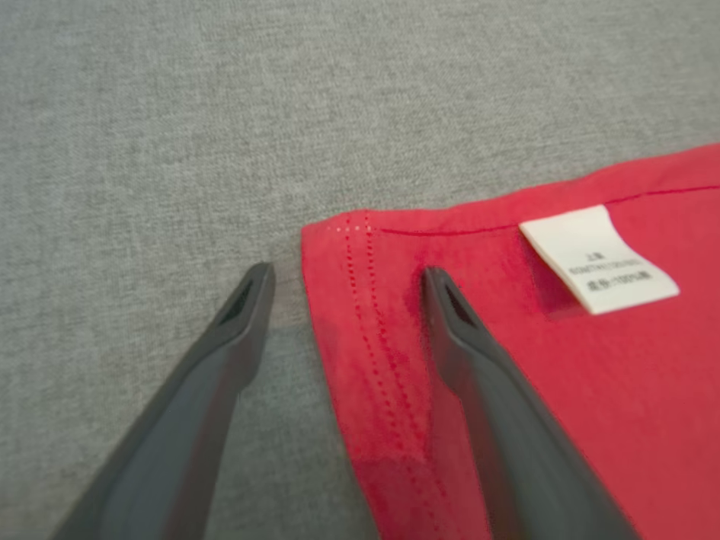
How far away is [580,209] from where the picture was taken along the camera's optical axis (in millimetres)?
110

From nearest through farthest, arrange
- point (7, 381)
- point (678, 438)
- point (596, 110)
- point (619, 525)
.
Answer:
point (619, 525) < point (7, 381) < point (678, 438) < point (596, 110)

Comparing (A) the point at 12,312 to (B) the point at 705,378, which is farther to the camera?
(B) the point at 705,378

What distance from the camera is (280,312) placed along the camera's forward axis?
91 mm

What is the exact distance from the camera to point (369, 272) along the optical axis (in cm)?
9.6

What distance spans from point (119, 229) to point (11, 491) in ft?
0.204

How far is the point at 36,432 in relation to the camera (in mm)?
76

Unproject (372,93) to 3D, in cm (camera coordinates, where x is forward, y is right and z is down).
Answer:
(11.1, 0.4, -5.4)

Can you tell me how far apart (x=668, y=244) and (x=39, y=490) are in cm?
17.4

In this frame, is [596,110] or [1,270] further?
[596,110]

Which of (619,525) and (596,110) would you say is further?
(596,110)

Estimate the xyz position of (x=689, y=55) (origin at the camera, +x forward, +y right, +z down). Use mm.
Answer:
(138, 124, -81)

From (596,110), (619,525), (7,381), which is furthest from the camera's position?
(596,110)

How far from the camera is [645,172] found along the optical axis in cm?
11.7

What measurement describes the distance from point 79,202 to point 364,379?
0.279 ft

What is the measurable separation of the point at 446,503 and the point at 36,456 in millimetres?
91

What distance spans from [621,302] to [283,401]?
0.266ft

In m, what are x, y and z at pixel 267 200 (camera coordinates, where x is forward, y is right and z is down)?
(0.096, -0.024, -0.018)

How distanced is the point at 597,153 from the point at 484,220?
0.148 ft

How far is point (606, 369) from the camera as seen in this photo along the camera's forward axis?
3.91 inches

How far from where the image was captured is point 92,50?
10.2cm

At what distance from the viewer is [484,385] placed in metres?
0.072

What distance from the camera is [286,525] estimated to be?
80mm
